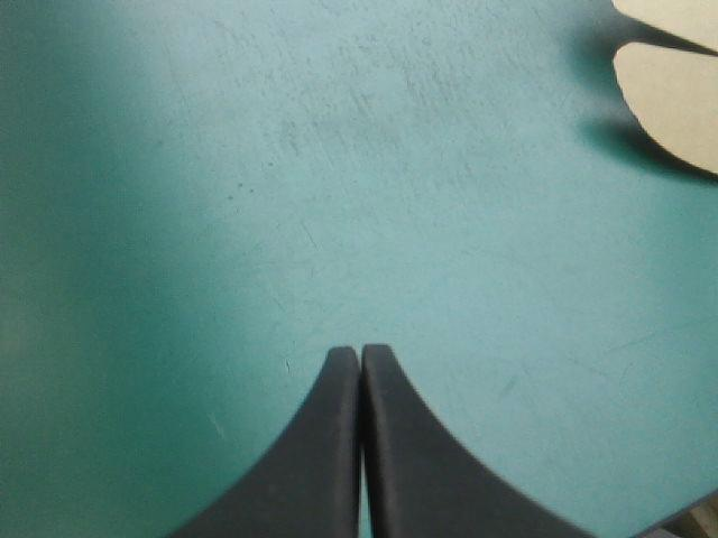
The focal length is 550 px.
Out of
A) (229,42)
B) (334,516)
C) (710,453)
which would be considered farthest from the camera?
(229,42)

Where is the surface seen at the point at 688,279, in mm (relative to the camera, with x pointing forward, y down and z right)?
(413, 28, 246)

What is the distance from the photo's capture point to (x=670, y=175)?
1.502ft

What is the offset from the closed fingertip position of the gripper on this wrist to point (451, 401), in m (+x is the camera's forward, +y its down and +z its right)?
(0.243, 0.074, 0.062)

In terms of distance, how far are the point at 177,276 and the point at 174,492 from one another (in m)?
0.142

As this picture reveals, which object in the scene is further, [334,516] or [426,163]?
[426,163]

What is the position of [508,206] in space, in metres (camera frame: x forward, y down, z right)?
(0.436, -0.027, 0.121)

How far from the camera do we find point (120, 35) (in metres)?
0.504

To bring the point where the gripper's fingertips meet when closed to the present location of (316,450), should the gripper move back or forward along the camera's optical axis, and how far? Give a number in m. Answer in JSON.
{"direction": "back", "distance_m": 0.042}

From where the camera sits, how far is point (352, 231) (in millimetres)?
420

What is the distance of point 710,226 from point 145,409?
434mm

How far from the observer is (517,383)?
37.1cm

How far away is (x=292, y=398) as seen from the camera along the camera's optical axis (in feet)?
1.183

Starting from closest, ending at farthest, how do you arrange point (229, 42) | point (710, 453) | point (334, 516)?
point (334, 516) → point (710, 453) → point (229, 42)

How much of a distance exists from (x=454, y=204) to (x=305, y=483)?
38.0 centimetres

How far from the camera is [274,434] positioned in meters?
0.350

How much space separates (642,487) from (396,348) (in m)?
0.171

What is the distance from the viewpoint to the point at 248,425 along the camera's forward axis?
0.352 metres

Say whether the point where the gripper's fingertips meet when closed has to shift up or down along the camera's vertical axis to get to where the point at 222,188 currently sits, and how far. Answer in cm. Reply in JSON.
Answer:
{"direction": "up", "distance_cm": 7.3}

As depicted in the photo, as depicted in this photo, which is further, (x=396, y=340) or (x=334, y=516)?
(x=396, y=340)

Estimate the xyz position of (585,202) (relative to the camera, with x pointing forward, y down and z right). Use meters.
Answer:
(0.442, -0.031, 0.182)

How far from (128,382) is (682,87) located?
1.562 ft

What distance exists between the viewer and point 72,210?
41.9cm

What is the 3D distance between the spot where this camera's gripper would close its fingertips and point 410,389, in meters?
0.026

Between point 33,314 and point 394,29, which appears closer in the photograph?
point 33,314

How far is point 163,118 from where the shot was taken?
463 mm

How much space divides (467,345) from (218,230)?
0.655ft
